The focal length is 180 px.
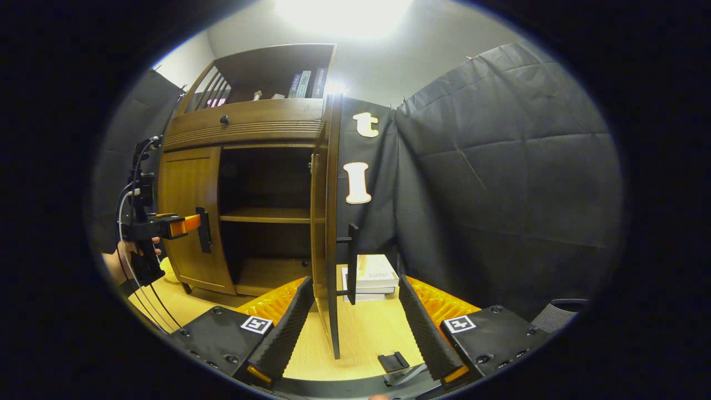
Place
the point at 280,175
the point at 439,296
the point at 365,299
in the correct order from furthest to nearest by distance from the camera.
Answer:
the point at 280,175 → the point at 365,299 → the point at 439,296

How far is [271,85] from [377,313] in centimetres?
127.3

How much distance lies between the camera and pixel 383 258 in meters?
0.801

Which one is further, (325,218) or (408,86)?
(408,86)

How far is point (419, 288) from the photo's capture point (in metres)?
0.118

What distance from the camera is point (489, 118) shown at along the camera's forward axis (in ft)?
1.638

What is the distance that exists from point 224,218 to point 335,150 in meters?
0.419

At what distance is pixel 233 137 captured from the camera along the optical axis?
1.196 feet

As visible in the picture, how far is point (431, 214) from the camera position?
3.043 ft

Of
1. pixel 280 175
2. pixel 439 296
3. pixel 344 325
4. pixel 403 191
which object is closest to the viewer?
pixel 439 296

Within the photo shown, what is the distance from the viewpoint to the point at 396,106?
4.492 ft

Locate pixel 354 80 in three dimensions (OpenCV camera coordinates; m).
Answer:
(-0.018, -1.245, 1.220)

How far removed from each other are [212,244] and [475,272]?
3.204 feet

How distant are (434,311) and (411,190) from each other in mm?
1057

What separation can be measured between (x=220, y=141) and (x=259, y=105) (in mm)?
160

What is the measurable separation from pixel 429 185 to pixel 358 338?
2.918 ft

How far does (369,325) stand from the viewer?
17.74 inches

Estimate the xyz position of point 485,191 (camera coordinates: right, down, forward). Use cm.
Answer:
(51.2, -5.5, 57.6)

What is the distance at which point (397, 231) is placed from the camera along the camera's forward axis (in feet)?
3.889

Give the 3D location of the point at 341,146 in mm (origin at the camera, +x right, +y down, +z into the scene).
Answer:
(-111, -472, 1230)

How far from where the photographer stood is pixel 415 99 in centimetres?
103.7

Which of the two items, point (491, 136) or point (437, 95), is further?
point (437, 95)

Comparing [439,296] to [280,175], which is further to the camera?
[280,175]
